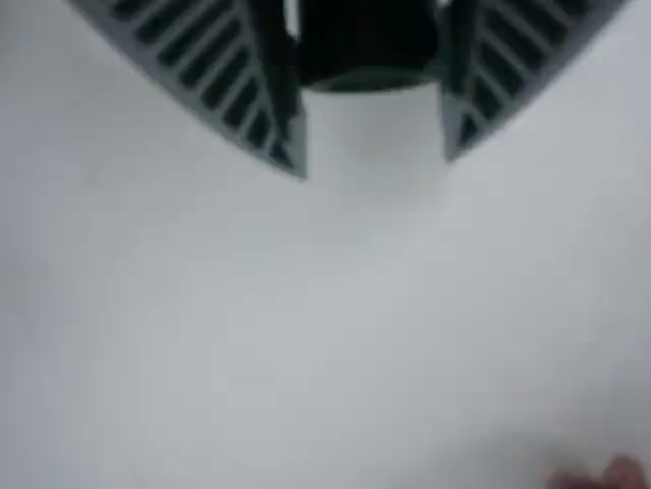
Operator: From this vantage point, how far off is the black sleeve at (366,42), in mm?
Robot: 77 mm
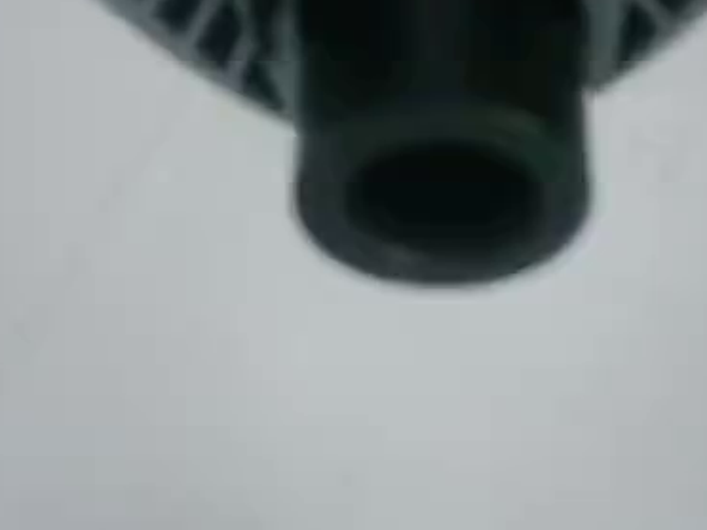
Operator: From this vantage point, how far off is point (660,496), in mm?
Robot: 240 mm
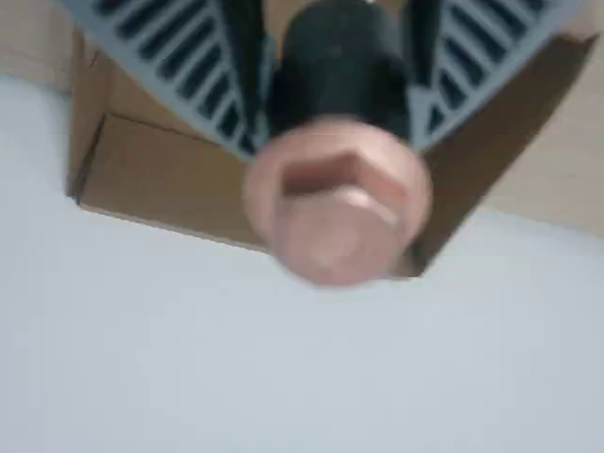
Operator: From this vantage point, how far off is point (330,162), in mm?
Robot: 101 mm
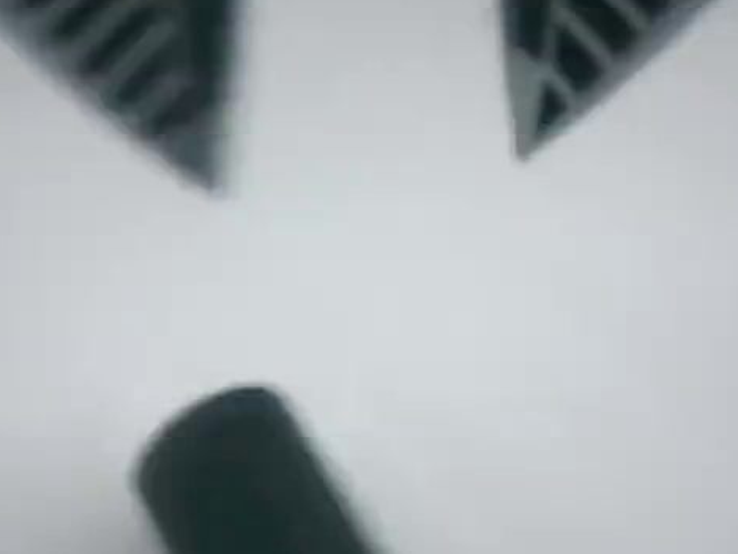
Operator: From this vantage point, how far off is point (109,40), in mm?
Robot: 78 mm
